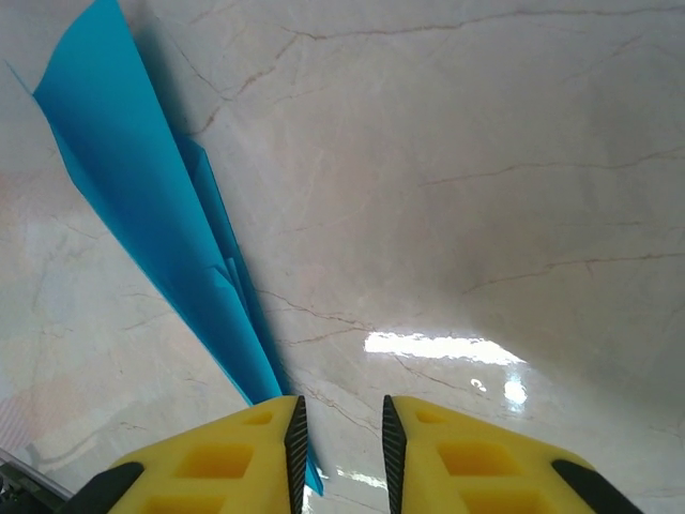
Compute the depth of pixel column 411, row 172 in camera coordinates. Maybe 10.7 cm.
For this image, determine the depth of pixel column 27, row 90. Pixel column 27, row 90 sits about 21.6 cm away.
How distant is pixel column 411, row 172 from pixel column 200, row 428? It's about 7.5 cm.
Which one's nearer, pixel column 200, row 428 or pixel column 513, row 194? Pixel column 200, row 428 sits closer.
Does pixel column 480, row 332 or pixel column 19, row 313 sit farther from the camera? It's pixel column 19, row 313.
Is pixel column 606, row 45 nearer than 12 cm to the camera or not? yep
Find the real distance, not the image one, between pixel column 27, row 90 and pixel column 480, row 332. I get 24.9 cm.
